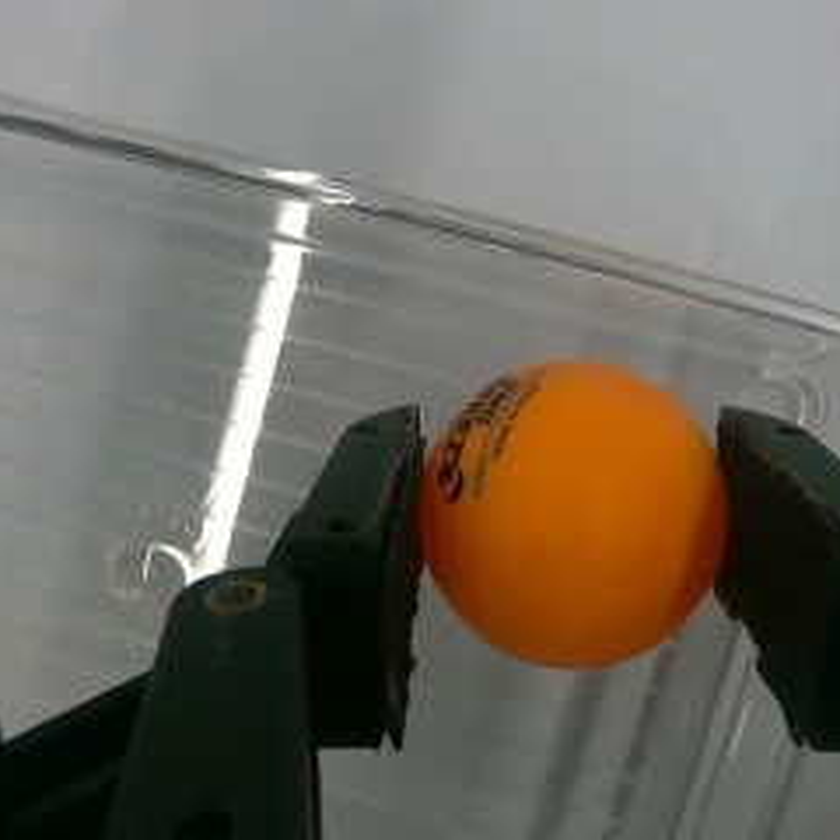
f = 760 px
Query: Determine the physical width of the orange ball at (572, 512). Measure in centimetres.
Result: 3.4
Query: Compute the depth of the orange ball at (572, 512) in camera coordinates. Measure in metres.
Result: 0.075
